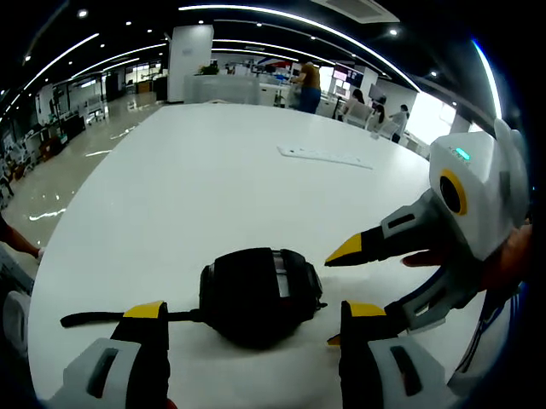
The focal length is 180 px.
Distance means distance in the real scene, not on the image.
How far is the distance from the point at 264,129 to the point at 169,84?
5521mm

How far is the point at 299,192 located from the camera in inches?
12.01

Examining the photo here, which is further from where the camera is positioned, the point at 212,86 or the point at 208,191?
the point at 212,86

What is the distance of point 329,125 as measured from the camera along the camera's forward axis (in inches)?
30.00

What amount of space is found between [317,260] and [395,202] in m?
0.312

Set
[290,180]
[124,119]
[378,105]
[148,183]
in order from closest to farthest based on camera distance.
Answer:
[148,183] < [290,180] < [124,119] < [378,105]

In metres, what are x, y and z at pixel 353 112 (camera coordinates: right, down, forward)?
(1.634, -1.866, 2.553)

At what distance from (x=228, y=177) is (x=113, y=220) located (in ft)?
0.667

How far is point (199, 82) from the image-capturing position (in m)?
0.742

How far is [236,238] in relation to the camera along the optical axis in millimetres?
217

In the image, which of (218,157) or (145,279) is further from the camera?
(218,157)

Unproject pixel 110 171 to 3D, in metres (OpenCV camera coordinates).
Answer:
(-0.320, -0.095, 0.273)

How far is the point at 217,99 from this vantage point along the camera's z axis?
819mm

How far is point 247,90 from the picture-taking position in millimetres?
856

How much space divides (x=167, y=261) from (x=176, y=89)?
5849 mm

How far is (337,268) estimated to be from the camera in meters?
0.206

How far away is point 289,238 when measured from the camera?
23.0 cm
